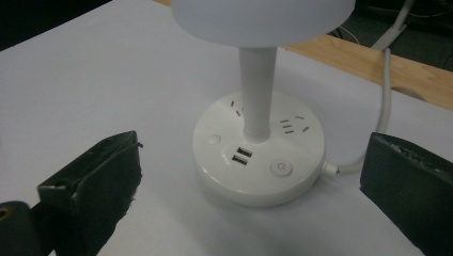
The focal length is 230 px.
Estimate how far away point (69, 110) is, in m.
0.29
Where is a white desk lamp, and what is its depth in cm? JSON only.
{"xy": [260, 145], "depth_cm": 19.7}
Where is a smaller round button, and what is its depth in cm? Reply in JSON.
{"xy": [280, 165], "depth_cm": 18.2}
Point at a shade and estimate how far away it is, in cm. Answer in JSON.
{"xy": [243, 24], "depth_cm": 9.3}
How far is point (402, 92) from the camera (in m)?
0.29
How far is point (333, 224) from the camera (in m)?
0.18
